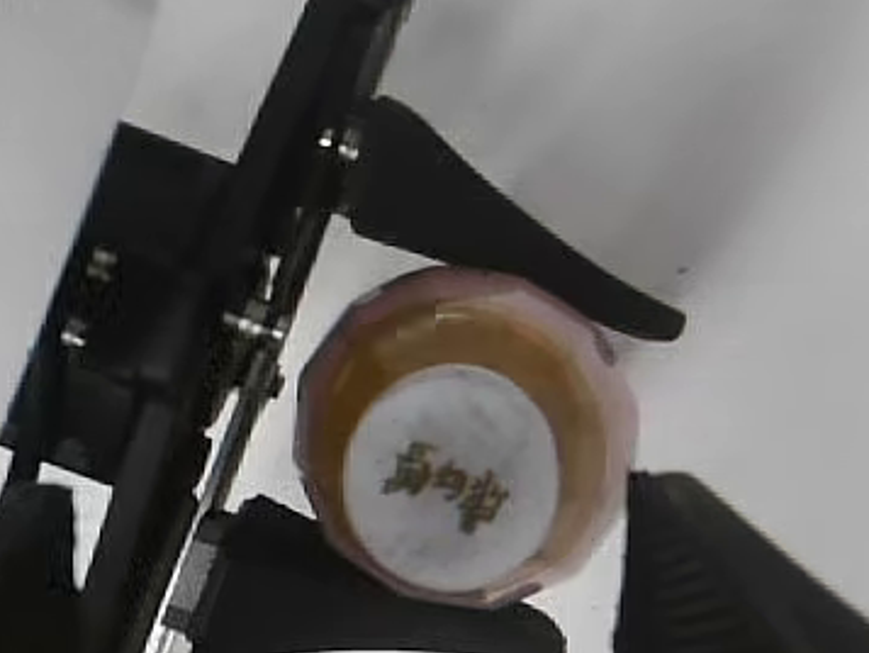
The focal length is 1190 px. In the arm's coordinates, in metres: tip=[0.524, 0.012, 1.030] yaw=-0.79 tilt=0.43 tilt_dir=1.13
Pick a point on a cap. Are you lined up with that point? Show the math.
Cap: pixel (453, 466)
Going straight down, the gripper lands at: (393, 499)
Gap right in the picture ≈ 0.008 m
Gap up in the picture ≈ 0.005 m
Picture right, in the arm's axes = (cos(yaw), sin(yaw)) = (cos(-0.79), sin(-0.79)) = (0.704, -0.710)
Picture up, in the arm's axes = (-sin(yaw), cos(yaw)) = (0.710, 0.704)
Move = gap right · picture right + gap up · picture up = 0.008 · (0.704, -0.710) + 0.005 · (0.710, 0.704) = (0.009, -0.002) m
Goal = tip + move = (0.524, 0.012) + (0.009, -0.002) = (0.533, 0.010) m
Length of the move = √(0.009² + (-0.002)²) = 0.009 m
Lined up (within 0.02 m)? 0.009 < 0.02, so yes
